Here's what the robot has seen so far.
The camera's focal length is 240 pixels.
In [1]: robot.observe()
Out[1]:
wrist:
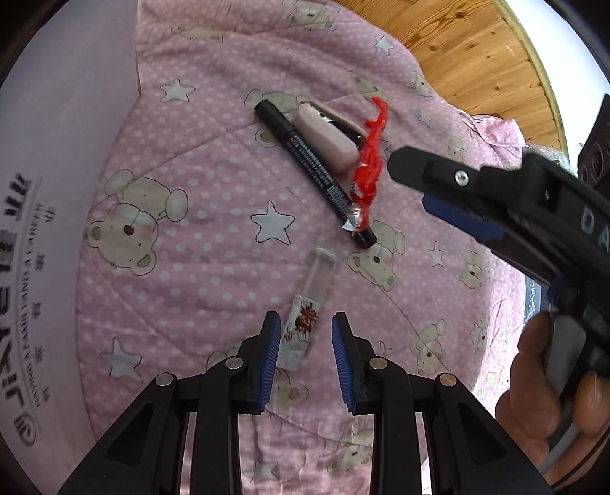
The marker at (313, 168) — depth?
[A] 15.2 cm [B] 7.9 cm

A

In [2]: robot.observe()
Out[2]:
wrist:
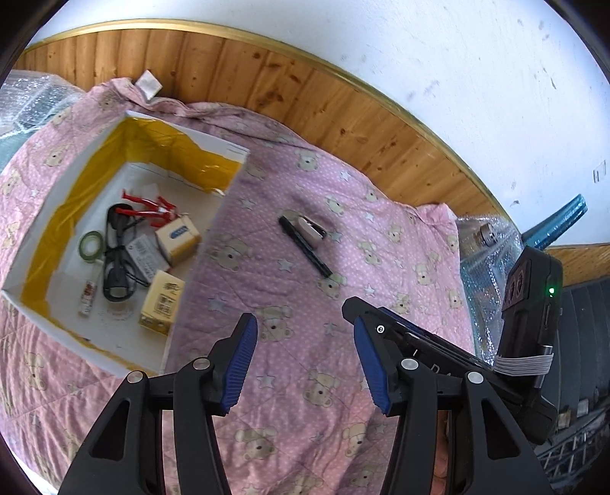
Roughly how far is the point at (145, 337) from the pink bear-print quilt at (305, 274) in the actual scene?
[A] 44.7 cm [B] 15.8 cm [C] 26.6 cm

C

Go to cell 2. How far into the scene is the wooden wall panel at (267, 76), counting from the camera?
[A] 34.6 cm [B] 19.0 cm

A

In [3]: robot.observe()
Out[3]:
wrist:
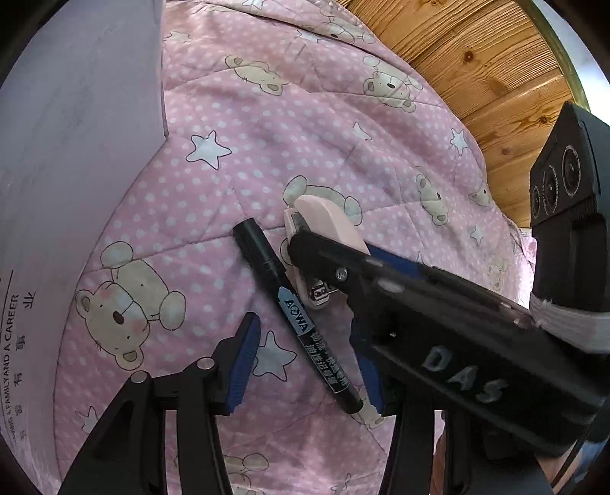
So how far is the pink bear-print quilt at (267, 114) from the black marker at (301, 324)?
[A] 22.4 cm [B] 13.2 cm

B

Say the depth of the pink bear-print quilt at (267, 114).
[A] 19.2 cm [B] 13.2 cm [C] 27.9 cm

B

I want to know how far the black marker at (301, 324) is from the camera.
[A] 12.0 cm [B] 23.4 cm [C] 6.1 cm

A

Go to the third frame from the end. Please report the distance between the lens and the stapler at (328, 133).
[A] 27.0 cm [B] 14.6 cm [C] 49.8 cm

B

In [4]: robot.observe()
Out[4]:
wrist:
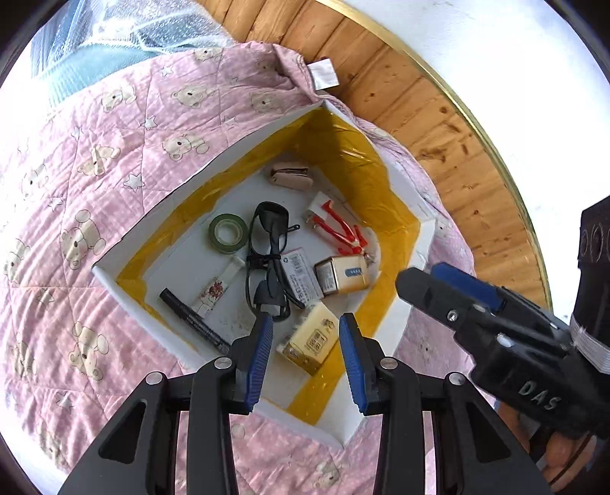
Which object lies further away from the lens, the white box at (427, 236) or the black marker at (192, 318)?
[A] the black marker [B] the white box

B

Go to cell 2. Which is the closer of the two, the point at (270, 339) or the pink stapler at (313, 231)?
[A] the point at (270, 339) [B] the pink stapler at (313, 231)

A

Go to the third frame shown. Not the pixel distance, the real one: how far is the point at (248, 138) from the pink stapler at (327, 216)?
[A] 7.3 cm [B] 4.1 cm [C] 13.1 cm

A

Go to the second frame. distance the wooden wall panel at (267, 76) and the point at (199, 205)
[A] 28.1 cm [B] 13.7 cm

A

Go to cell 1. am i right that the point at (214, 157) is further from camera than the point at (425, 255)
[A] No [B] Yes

A

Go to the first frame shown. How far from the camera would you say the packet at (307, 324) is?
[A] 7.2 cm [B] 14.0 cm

B

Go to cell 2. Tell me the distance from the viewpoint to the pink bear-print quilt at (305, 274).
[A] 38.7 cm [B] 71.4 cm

A

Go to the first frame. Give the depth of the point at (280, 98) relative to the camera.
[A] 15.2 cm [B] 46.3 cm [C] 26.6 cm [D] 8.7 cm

A

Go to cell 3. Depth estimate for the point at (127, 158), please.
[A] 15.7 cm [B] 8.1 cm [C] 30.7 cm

B

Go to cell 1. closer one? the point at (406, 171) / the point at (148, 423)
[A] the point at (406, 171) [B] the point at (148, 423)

B

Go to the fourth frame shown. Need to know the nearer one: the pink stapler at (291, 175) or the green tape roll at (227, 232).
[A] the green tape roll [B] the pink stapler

A

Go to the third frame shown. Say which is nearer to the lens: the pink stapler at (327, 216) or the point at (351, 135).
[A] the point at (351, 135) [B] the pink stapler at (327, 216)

B

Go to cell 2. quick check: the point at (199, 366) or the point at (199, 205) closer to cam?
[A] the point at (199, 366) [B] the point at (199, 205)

A

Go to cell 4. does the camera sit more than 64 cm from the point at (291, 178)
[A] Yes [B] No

B

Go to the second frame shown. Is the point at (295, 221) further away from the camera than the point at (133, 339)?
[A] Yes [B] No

A

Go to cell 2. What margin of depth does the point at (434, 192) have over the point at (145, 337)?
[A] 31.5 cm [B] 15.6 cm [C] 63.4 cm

A

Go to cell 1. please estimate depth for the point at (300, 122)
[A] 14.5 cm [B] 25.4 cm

A

